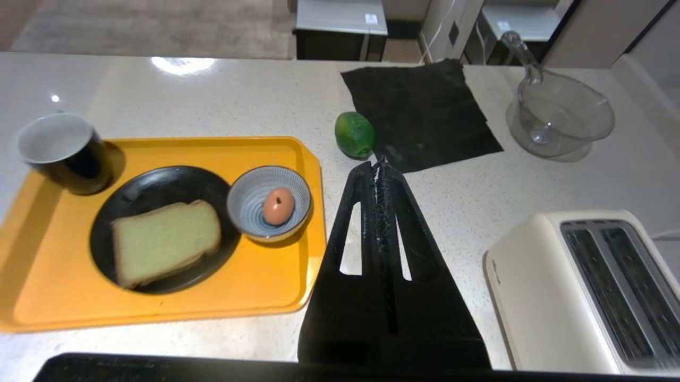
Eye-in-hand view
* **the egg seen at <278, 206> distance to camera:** 48 cm.
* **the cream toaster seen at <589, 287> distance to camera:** 33 cm.
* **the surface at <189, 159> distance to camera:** 57 cm.
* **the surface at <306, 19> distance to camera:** 176 cm.
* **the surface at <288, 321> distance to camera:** 44 cm.
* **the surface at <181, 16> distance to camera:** 205 cm.
